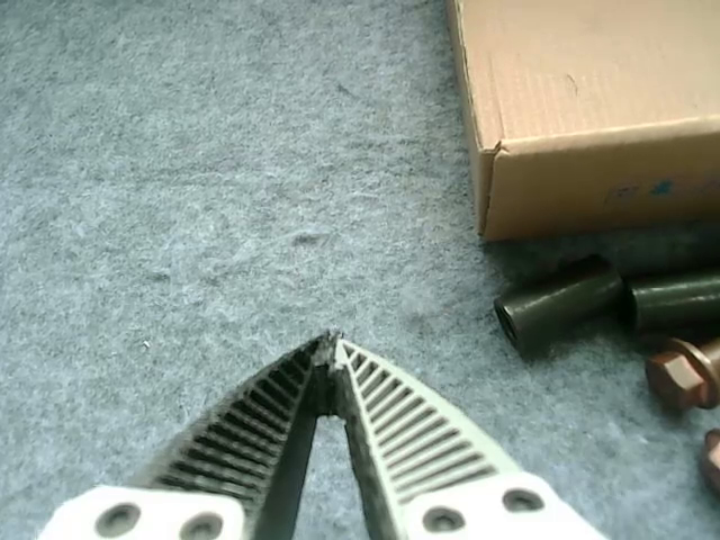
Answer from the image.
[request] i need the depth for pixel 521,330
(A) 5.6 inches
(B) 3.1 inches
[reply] A
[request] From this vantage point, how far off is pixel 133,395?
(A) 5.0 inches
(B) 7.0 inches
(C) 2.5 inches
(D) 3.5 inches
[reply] B
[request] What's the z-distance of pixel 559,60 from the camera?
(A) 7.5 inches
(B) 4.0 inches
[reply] A
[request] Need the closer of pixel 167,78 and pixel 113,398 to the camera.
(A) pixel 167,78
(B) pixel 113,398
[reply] B
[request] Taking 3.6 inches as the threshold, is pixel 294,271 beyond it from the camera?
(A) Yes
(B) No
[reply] A
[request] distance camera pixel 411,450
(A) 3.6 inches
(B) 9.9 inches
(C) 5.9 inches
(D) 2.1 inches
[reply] A
